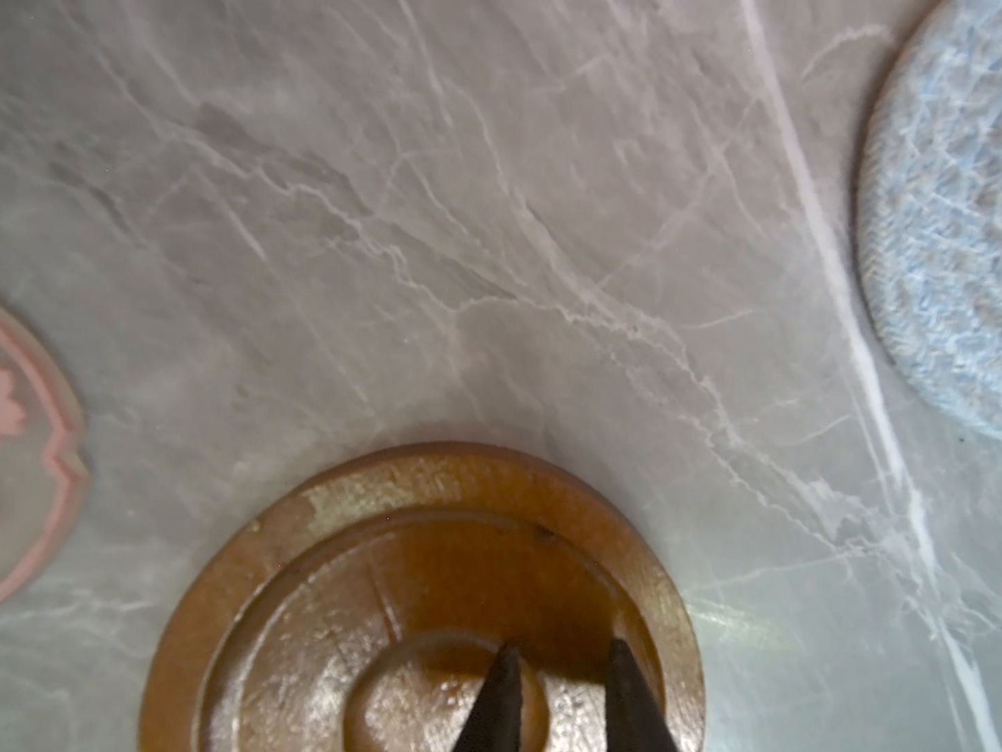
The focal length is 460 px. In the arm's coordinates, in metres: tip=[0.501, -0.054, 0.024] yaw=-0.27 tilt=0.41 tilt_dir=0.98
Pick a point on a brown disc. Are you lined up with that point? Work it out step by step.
Brown disc: pixel (339, 628)
Going straight down, the gripper lands at: (557, 666)
Gap right in the image ≈ -0.042 m
Gap up in the image ≈ 0.011 m
Image right, in the arm's axes = (cos(yaw), sin(yaw)) = (cos(-0.27), sin(-0.27)) = (0.964, -0.267)
Image up, in the arm's axes = (-sin(yaw), cos(yaw)) = (0.267, 0.964)
Move = gap right * image right + gap up * image up = -0.042 * (0.964, -0.267) + 0.011 * (0.267, 0.964) = (-0.038, 0.022) m
New position = tip + move = (0.501, -0.054) + (-0.038, 0.022) = (0.463, -0.032) m
Length of the move = sqrt((-0.038)^2 + 0.022^2) = 0.044 m
Lined up (within 0.02 m)? 0.044 >= 0.02, so no
